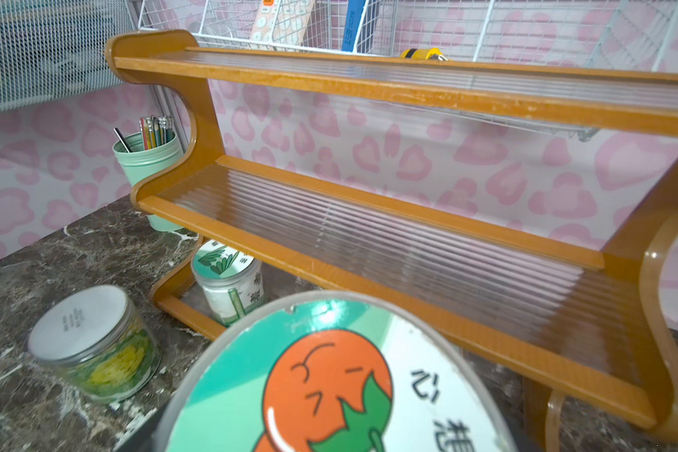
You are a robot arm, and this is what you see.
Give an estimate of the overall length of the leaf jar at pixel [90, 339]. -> 0.126 metres
